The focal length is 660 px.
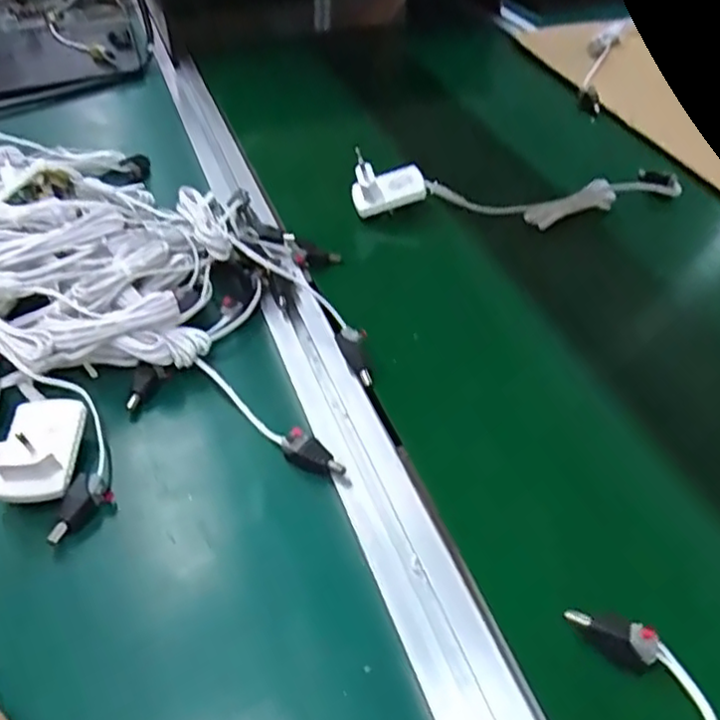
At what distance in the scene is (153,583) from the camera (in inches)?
12.98

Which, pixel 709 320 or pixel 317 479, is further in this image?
pixel 709 320

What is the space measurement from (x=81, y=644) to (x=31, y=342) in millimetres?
173

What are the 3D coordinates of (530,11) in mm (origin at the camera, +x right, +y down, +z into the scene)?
(243, -498, 936)

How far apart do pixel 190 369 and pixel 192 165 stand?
20.00 inches

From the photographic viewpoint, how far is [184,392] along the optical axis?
1.368 feet

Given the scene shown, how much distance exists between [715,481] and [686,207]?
0.263m

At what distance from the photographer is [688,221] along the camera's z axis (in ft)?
1.918

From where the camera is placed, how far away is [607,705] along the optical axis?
591mm

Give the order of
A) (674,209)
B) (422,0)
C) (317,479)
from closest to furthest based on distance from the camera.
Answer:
(317,479) < (674,209) < (422,0)

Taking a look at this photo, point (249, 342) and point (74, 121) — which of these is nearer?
point (249, 342)

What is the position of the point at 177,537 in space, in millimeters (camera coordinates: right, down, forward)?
(-96, 94, 346)

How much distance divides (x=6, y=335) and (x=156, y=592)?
177 millimetres

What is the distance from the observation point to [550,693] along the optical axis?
0.613 meters

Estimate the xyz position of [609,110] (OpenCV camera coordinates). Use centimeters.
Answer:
(26.6, -26.6, 70.0)

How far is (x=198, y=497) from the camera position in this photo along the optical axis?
1.191 feet

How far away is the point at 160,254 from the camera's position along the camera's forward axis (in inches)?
17.37

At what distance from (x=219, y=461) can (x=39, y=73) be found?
25.44 inches

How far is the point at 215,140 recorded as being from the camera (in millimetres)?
834

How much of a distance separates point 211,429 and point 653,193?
0.435m

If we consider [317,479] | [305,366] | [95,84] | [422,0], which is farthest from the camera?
[422,0]

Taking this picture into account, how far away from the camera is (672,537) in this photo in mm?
638

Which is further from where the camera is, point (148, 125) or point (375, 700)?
point (148, 125)
